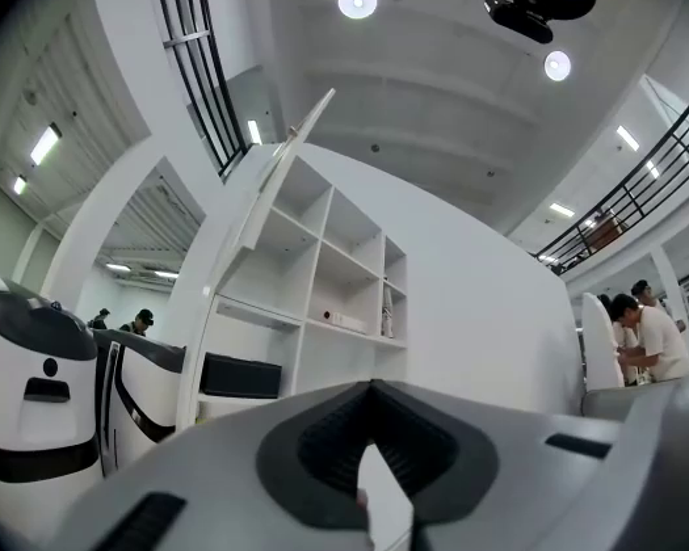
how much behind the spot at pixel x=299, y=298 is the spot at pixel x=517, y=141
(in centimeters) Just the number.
243.4
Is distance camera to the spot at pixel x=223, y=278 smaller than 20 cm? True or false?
false
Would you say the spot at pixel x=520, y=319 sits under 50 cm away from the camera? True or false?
false
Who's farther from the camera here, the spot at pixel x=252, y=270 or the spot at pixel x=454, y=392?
spot at pixel x=454, y=392
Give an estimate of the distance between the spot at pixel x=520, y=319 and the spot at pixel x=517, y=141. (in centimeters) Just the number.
478.6
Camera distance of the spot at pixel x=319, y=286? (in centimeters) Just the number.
101.0
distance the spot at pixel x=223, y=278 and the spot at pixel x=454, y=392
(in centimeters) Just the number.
125.7
